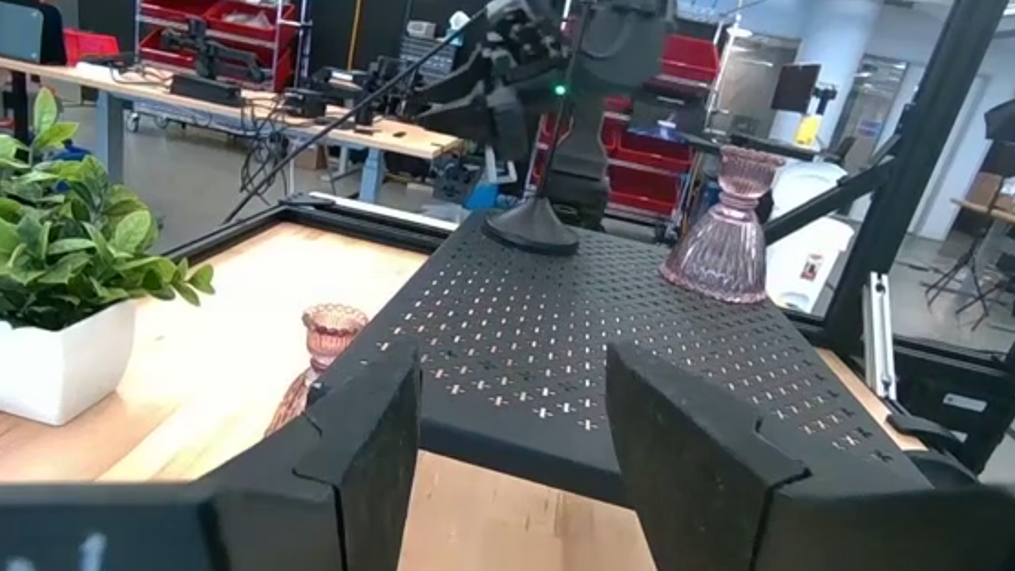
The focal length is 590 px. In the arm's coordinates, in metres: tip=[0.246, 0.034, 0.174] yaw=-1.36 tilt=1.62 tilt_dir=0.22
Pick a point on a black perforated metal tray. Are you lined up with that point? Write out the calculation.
Black perforated metal tray: pixel (513, 316)
Spot straight below the gripper: below the image
Gap right in the image ≈ 0.024 m
Gap up in the image ≈ 0.165 m
Image right, in the arm's axes = (cos(yaw), sin(yaw)) = (cos(-1.36), sin(-1.36)) = (0.209, -0.978)
Image up, in the arm's axes = (-sin(yaw), cos(yaw)) = (0.978, 0.209)
Move = gap right × image right + gap up × image up = 0.024 × (0.209, -0.978) + 0.165 × (0.978, 0.209) = (0.166, 0.011) m
Target = tip + move = (0.246, 0.034) + (0.166, 0.011) = (0.412, 0.045) m
Distance to move = √(0.166² + 0.011²) = 0.166 m
Lined up (within 0.02 m)? 0.166 ≥ 0.02, so no
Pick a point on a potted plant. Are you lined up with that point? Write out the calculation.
Potted plant: pixel (26, 241)
Spot straight below the gripper: below the image
Gap right in the image ≈ -0.220 m
Gap up in the image ≈ 0.183 m
Image right, in the arm's axes = (cos(yaw), sin(yaw)) = (cos(-1.36), sin(-1.36)) = (0.209, -0.978)
Image up, in the arm's axes = (-sin(yaw), cos(yaw)) = (0.978, 0.209)
Move = gap right × image right + gap up × image up = -0.220 × (0.209, -0.978) + 0.183 × (0.978, 0.209) = (0.133, 0.253) m
Target = tip + move = (0.246, 0.034) + (0.133, 0.253) = (0.379, 0.287) m
Distance to move = √(0.133² + 0.253²) = 0.286 m
Lined up (within 0.02 m)? 0.286 ≥ 0.02, so no
